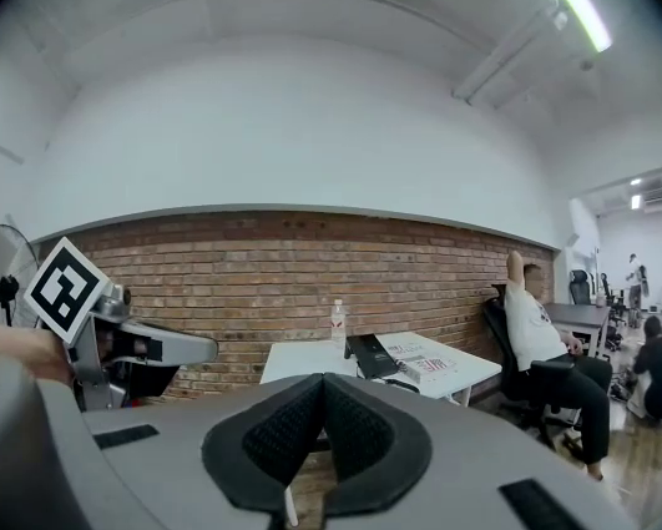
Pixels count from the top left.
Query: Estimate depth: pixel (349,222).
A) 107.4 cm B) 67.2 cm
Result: A)
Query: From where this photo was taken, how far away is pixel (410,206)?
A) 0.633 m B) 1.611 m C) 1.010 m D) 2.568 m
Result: C)
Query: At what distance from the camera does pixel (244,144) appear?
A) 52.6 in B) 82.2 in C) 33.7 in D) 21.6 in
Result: C)
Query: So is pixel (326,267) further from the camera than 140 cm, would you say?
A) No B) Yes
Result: A)
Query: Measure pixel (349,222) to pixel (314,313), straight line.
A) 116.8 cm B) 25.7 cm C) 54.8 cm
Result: C)
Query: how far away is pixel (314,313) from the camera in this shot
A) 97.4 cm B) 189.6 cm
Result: A)
